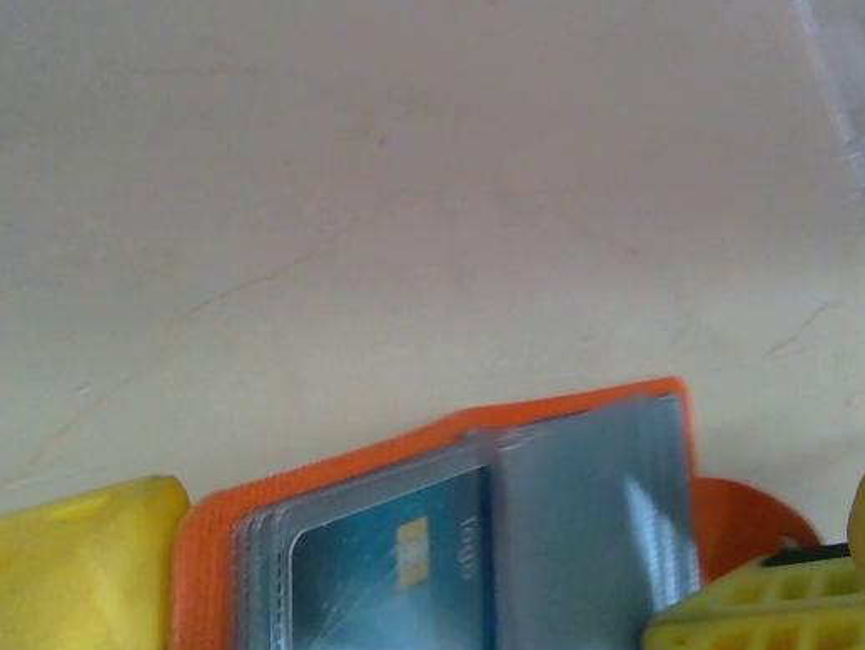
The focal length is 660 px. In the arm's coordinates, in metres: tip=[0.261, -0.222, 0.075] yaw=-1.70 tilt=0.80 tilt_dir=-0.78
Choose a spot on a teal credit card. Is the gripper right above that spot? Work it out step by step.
Teal credit card: at (391, 577)
Spot straight below the gripper: (389, 464)
Offset right in the picture ≈ 0.000 m
Offset up in the picture ≈ -0.021 m
Picture right, in the arm's axes = (cos(yaw), sin(yaw)) = (cos(-1.70), sin(-1.70)) = (-0.129, -0.992)
Picture up, in the arm's axes = (-sin(yaw), cos(yaw)) = (0.992, -0.129)
Move = offset right * picture right + offset up * picture up = 0.000 * (-0.129, -0.992) + (-0.021) * (0.992, -0.129) = (-0.021, 0.003) m
New position = tip + move = (0.261, -0.222) + (-0.021, 0.003) = (0.240, -0.219) m
Length of the move = sqrt((-0.021)^2 + 0.003^2) = 0.021 m
Lined up (within 0.02 m)? 0.021 >= 0.02, so no
